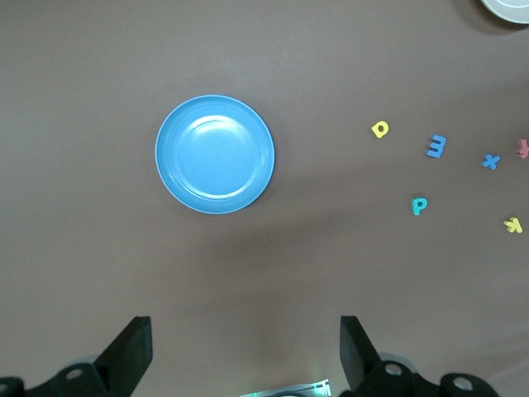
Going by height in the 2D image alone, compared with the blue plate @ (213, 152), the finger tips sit lower.
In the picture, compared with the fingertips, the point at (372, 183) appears higher.
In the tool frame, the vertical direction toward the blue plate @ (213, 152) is up.
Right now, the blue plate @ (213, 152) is 0.42 m from the gripper tips.
